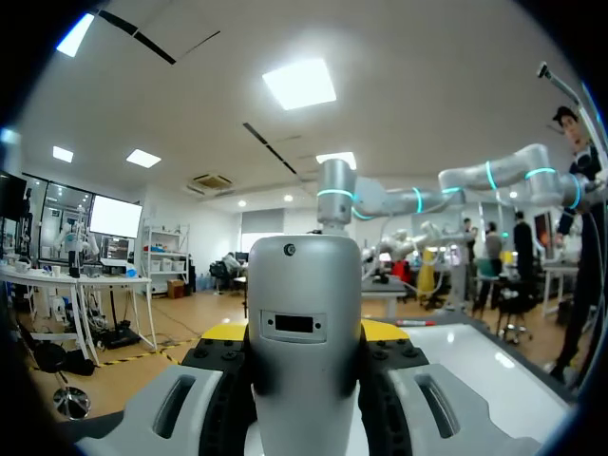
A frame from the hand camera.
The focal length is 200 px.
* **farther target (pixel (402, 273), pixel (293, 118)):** pixel (402, 273)
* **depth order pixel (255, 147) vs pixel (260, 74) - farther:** pixel (255, 147)
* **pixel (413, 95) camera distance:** 5 feet
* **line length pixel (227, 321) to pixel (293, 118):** 10 feet
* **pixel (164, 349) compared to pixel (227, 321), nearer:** pixel (164, 349)
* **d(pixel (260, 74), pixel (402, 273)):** 13 feet
